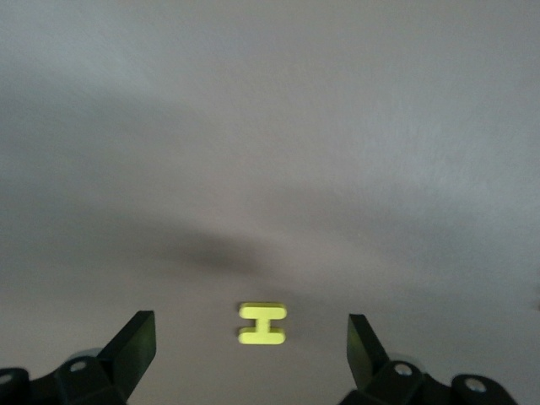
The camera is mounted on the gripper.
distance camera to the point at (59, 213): 0.21 metres
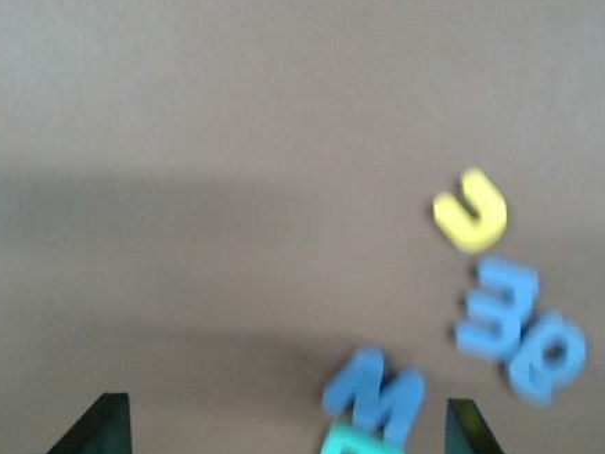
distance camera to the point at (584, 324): 0.21 metres
